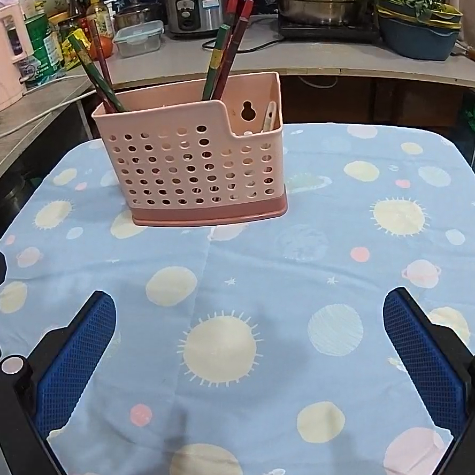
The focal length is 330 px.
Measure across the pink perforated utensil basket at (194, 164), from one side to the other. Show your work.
True size ≈ 15.8 cm
Opposite edges: (184, 82), (201, 225)
Apparent size = √((201 − 184)² + (225 − 82)²) = 144 px
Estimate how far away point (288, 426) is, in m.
0.202
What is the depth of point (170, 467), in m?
0.181
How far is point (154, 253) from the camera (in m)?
0.344
